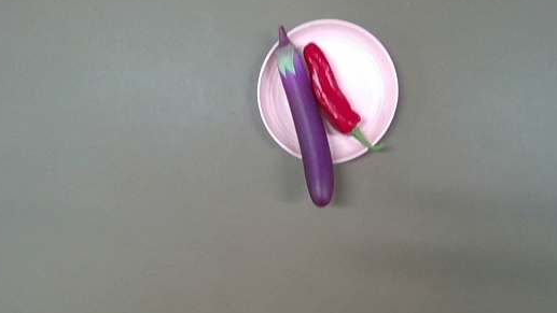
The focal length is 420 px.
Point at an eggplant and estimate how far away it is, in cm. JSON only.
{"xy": [318, 164], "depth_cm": 56.1}
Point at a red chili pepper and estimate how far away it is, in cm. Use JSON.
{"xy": [330, 95], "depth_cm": 58.0}
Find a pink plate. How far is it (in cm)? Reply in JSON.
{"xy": [361, 61], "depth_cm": 59.4}
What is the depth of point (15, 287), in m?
0.693
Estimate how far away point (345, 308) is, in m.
0.660
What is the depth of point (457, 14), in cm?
58.6
